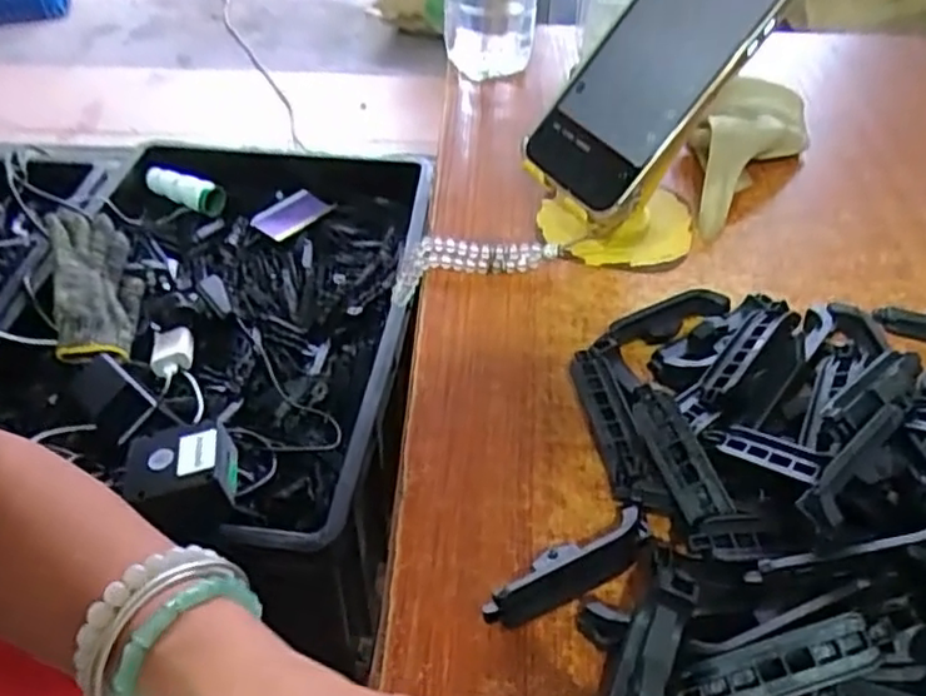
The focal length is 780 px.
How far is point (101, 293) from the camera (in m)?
0.83
